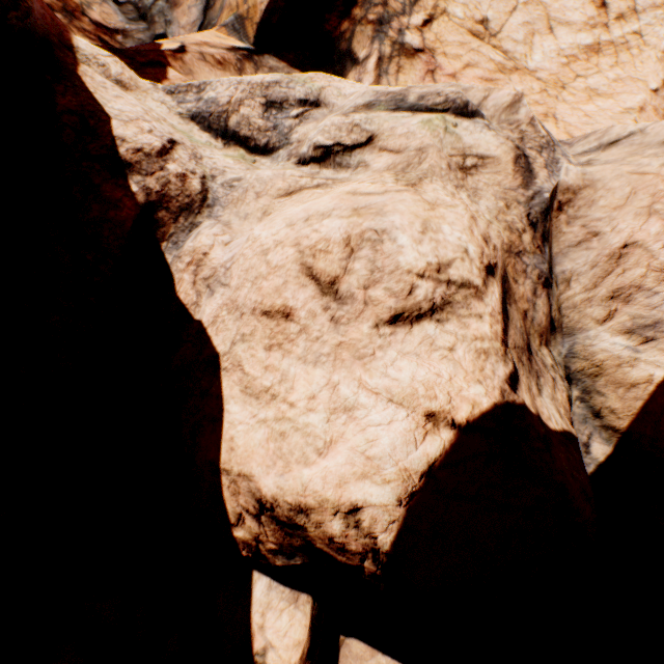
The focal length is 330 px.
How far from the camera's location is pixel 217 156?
16.0 feet

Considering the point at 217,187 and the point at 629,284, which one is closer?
the point at 629,284

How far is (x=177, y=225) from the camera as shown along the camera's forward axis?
13.9 feet

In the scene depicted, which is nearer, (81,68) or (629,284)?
(629,284)

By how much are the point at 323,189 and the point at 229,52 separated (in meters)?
8.86

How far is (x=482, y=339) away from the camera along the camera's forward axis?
7.29 ft

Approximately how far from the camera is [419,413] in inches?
80.9

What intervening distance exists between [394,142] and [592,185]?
2.19 m

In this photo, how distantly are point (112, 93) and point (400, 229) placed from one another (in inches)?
195

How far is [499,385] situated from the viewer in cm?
213

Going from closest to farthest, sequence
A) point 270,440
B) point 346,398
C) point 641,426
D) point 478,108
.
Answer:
point 346,398
point 270,440
point 641,426
point 478,108

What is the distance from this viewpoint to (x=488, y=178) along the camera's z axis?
3.58 m

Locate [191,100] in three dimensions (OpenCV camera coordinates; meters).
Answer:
(-2.24, -3.69, 5.29)

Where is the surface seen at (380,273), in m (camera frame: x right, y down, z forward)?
(0.35, -0.43, 2.41)

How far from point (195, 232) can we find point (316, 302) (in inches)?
95.1

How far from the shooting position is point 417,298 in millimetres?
2281

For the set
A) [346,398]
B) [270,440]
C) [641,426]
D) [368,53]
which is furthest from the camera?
[368,53]

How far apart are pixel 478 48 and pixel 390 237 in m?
13.3

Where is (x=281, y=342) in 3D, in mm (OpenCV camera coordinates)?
(-411, 89, 2711)

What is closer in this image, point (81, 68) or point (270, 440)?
point (270, 440)

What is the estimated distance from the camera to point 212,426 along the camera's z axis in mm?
2936

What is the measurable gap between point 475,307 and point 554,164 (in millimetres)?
2689

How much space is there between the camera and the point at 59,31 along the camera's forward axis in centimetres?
452
